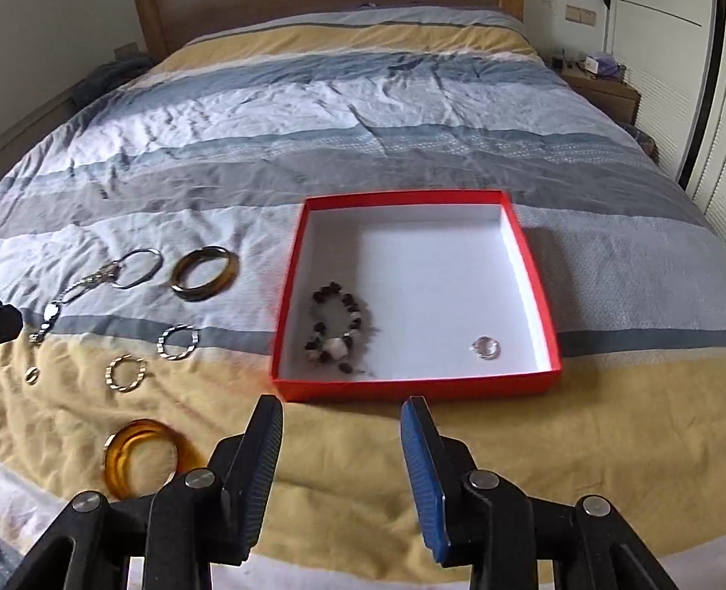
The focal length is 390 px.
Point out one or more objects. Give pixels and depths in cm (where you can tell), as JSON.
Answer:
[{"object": "small silver ring", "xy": [487, 347]}, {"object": "nightstand", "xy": [605, 95], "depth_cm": 124.2}, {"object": "dark beaded bracelet", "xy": [335, 335]}, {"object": "brown bangle", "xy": [205, 271]}, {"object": "red box", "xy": [537, 281], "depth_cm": 28.6}, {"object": "amber bangle", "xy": [140, 459]}]

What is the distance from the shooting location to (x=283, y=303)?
0.30 metres

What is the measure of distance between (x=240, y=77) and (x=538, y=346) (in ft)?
3.59

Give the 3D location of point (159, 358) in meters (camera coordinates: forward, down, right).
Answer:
(0.310, 0.056, -0.183)

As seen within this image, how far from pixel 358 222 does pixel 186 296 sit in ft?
0.63

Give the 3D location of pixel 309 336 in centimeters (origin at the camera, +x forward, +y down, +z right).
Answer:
(31.3, 3.4, -4.3)

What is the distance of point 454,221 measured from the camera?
390 millimetres

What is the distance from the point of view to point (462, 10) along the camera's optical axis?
1194 mm

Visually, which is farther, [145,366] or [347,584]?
[145,366]

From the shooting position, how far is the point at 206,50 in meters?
1.21

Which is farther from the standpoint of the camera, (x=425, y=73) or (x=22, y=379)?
(x=425, y=73)

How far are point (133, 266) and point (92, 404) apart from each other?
7.39 inches

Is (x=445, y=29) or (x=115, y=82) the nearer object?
(x=445, y=29)

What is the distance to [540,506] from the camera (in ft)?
0.22

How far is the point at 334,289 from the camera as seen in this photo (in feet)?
1.12

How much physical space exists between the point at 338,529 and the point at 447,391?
4.58 inches

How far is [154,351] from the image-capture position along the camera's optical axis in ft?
1.03

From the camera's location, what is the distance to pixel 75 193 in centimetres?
57.8
